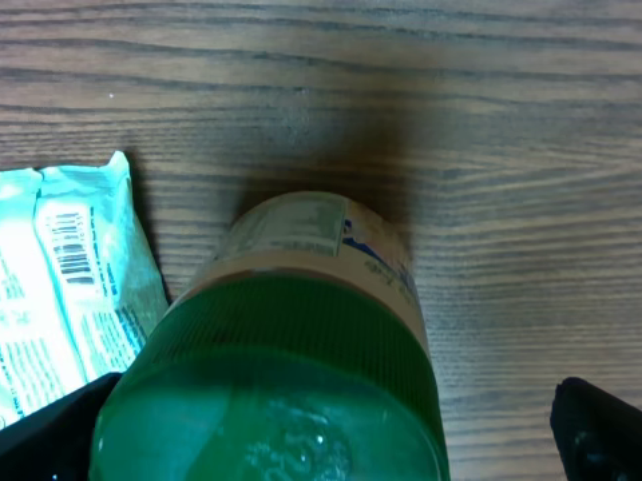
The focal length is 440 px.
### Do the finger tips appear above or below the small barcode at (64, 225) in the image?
Below

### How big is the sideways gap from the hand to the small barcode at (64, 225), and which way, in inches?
3.5in to the left

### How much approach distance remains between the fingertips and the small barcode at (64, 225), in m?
Roughly 0.051m

